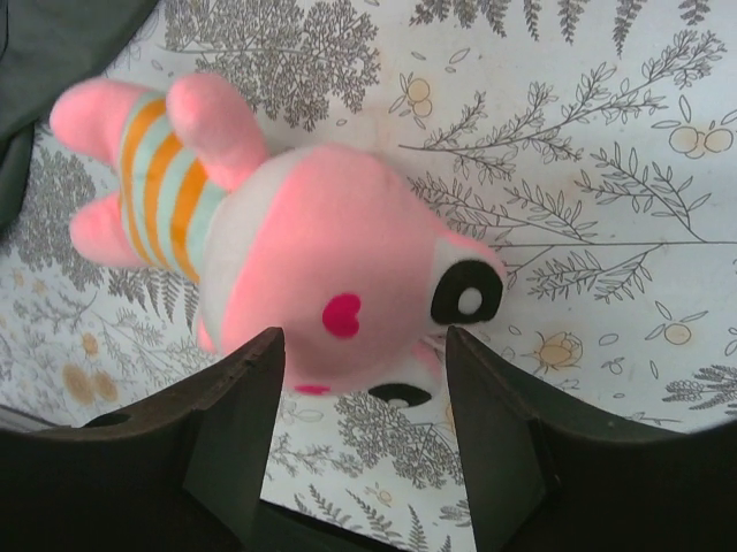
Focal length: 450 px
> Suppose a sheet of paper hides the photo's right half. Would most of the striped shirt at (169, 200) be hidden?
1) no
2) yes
1
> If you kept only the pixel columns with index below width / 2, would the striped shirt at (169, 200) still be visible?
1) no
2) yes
2
